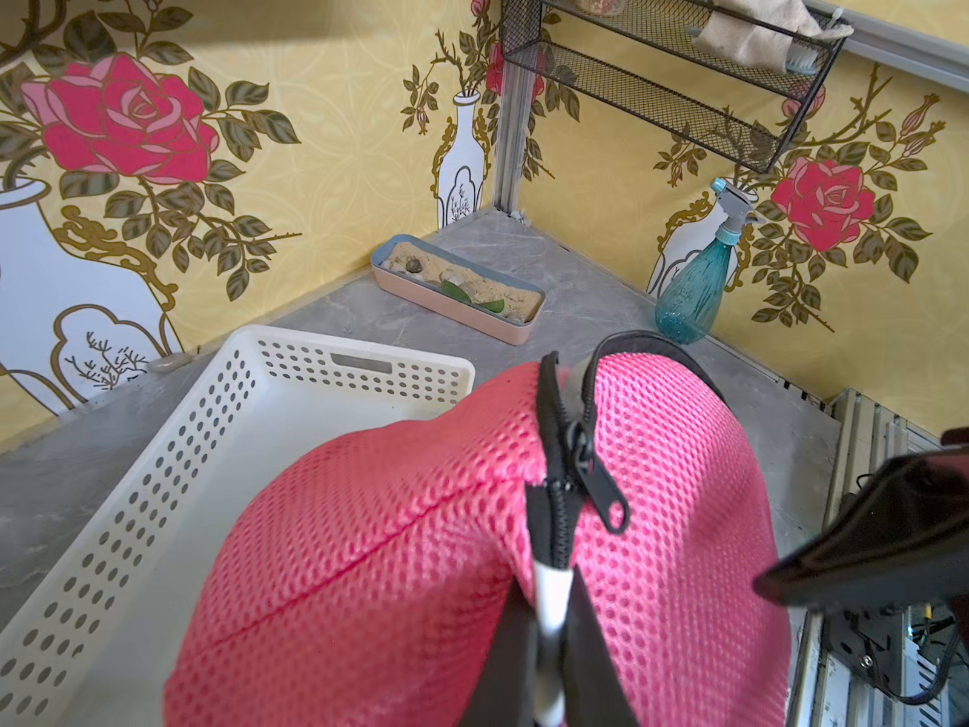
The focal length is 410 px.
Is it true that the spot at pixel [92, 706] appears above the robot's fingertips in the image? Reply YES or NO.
NO
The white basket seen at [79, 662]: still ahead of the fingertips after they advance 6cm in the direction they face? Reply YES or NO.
YES
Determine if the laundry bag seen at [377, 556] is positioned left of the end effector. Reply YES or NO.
YES
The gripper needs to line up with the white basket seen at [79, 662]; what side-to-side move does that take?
13.2in to the left
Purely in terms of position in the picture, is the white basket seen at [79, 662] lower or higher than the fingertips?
lower
